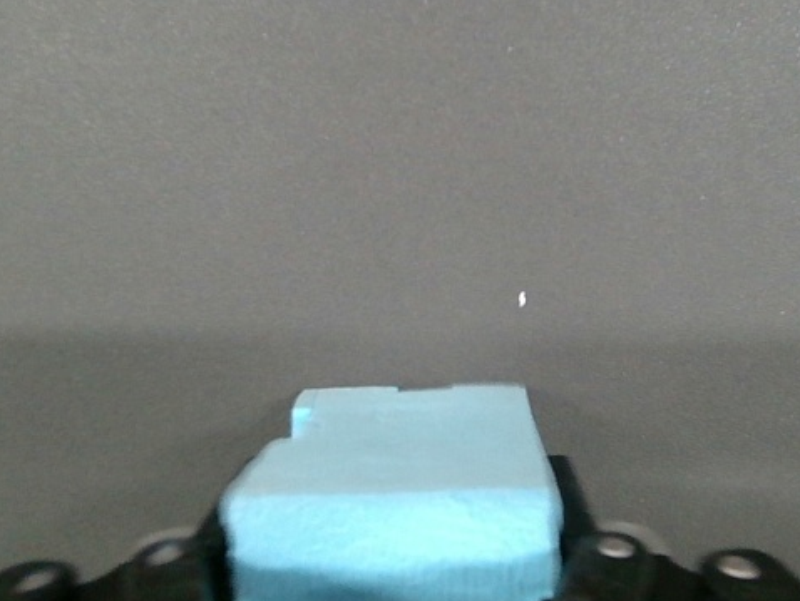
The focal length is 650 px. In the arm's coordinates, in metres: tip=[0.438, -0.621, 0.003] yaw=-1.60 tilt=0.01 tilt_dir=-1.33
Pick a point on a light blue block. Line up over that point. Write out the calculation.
Light blue block: pixel (395, 529)
Going straight down, the gripper lands at: (409, 513)
Gap right in the picture ≈ 0.000 m
Gap up in the picture ≈ 0.020 m, after correcting for the viewing angle (in raw pixels, the point is below the landing spot)
Picture right, in the arm's axes = (cos(yaw), sin(yaw)) = (cos(-1.60), sin(-1.60)) = (-0.029, -1.000)
Picture up, in the arm's axes = (-sin(yaw), cos(yaw)) = (1.000, -0.029)
Move = gap right * picture right + gap up * picture up = 0.000 * (-0.029, -1.000) + 0.020 * (1.000, -0.029) = (0.020, -0.001) m
Target = tip + move = (0.438, -0.621) + (0.020, -0.001) = (0.458, -0.622) m
Length of the move = sqrt(0.020^2 + (-0.001)^2) = 0.02002 m
Lined up already (within 0.02 m)? 0.02002 >= 0.02, so no
